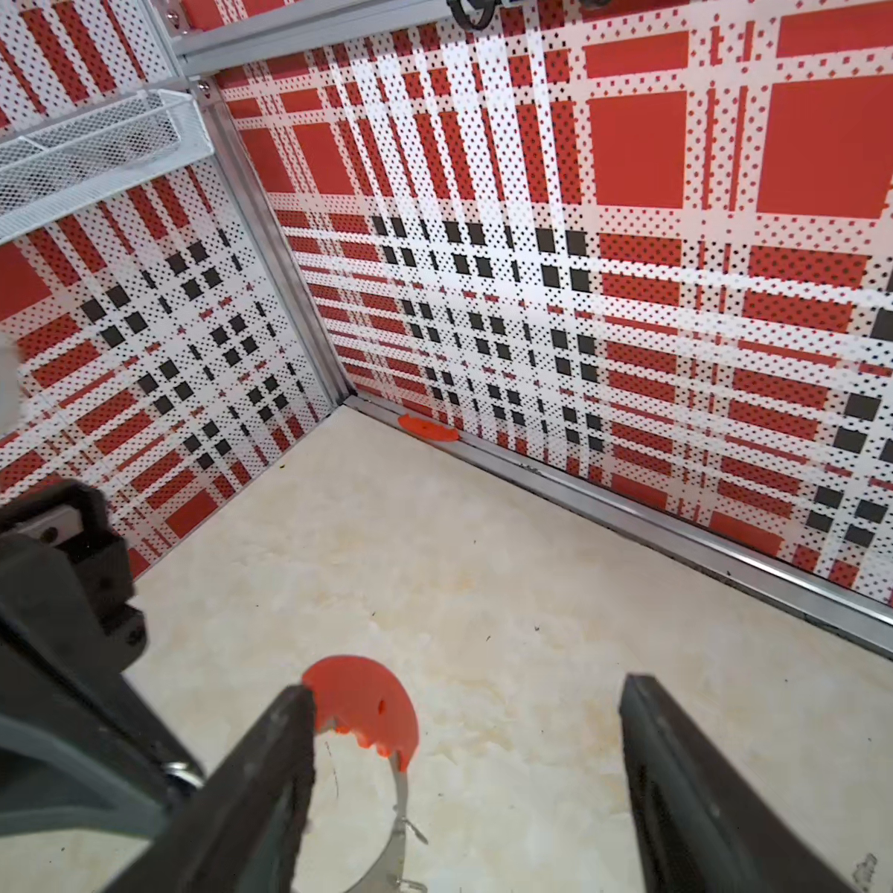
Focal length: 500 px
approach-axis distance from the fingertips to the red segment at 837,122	0.253 metres
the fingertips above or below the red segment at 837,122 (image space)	below
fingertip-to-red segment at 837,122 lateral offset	0.207 metres to the right
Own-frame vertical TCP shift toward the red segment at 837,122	up
